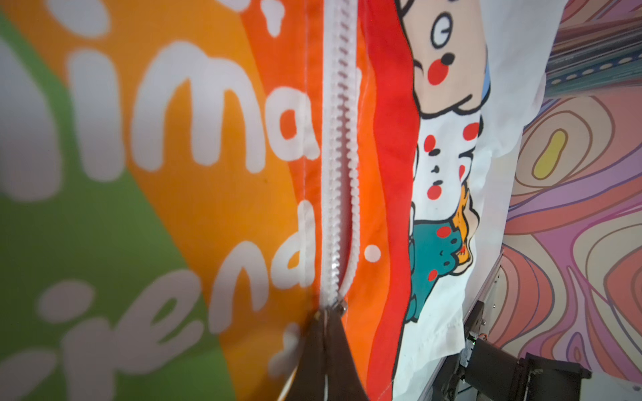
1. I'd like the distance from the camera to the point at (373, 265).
0.111 metres
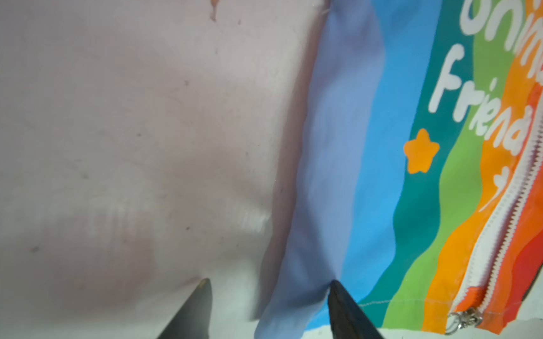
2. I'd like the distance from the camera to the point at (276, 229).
0.107 metres
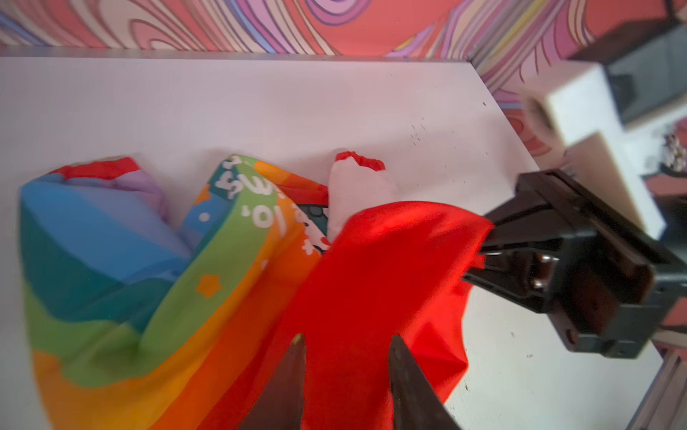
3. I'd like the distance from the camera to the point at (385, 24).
0.481 metres
